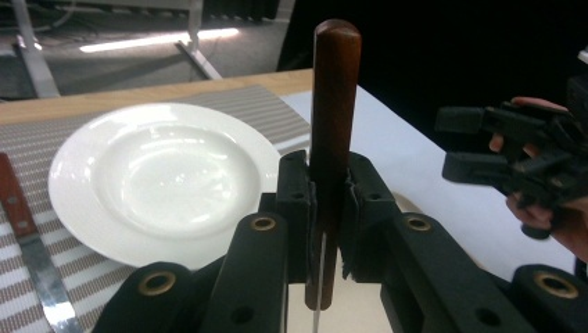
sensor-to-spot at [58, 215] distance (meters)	0.222
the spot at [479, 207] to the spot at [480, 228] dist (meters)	0.049
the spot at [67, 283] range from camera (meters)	0.224
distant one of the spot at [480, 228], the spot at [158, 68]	spot at [158, 68]
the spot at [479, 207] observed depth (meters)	0.463
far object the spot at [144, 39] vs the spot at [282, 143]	spot at [144, 39]
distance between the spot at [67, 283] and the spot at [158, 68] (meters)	1.583
